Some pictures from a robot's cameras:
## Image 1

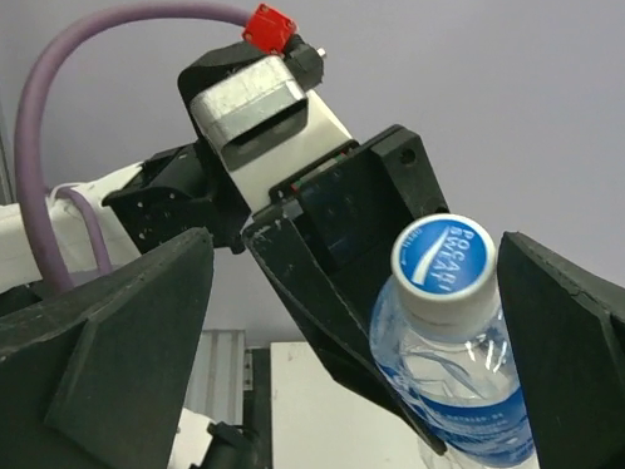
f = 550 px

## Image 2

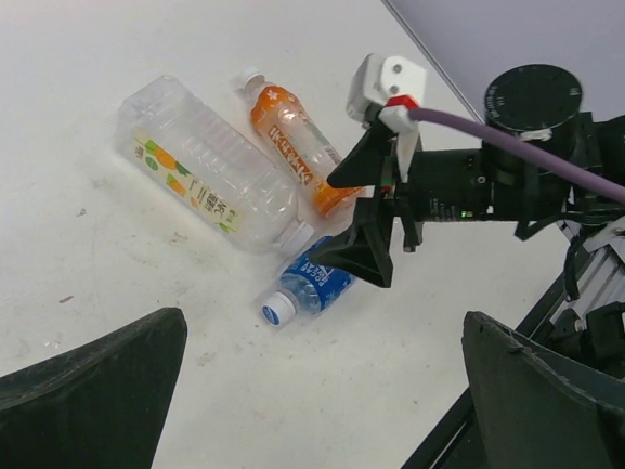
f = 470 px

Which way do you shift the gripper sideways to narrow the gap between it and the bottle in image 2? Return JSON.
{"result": "left"}
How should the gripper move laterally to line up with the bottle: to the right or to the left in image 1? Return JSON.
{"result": "right"}
